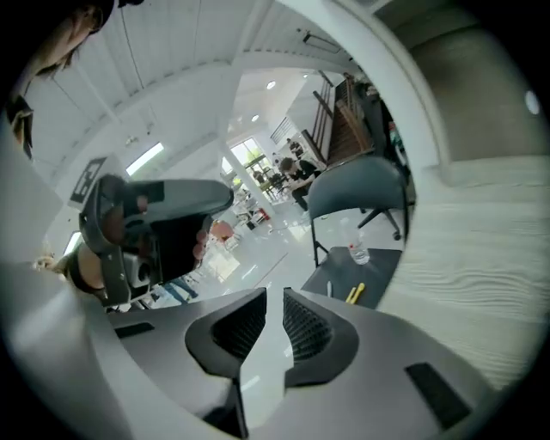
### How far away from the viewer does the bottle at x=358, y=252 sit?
Depth: 44.7 cm.

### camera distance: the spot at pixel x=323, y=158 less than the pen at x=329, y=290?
no

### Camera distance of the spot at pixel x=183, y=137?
It's 208.3 cm away.

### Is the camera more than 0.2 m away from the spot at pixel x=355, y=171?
yes

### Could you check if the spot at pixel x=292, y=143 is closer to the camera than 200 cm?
no

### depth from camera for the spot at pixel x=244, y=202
Estimated at 383.6 cm.

